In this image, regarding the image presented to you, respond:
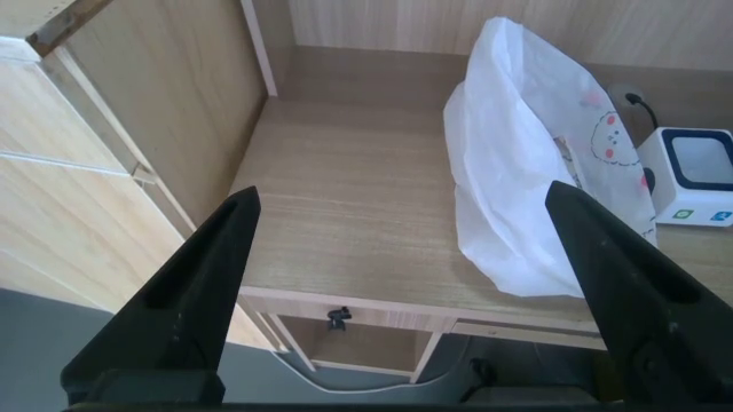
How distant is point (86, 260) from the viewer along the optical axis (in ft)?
2.06

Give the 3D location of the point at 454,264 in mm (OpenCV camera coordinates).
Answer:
(100, 57, 423)

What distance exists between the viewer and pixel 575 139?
19.59 inches

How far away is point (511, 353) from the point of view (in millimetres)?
1008

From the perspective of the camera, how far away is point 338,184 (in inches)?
19.19

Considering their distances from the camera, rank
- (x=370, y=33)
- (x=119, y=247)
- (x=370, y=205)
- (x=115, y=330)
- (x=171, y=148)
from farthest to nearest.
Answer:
(x=370, y=33)
(x=119, y=247)
(x=370, y=205)
(x=171, y=148)
(x=115, y=330)

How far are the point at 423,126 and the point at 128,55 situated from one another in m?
0.36

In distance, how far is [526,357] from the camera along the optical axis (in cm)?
99.9

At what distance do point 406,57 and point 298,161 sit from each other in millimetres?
280

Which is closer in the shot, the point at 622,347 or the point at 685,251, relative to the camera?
the point at 622,347

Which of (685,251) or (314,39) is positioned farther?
(314,39)

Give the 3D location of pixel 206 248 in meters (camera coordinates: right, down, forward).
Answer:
(-0.041, 0.009, 0.101)

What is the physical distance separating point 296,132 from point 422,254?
0.827 feet

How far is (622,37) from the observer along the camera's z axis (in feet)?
1.90

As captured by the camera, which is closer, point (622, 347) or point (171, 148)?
point (622, 347)

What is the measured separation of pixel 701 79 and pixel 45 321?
5.342 feet

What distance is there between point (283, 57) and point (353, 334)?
0.65m

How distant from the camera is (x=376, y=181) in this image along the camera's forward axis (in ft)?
1.61

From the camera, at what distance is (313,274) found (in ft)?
1.37

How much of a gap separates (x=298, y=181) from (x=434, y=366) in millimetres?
719

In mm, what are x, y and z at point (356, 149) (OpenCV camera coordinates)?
(-9, -86, 522)

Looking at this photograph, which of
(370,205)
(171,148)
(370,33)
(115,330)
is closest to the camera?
(115,330)

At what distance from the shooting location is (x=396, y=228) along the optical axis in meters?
0.45
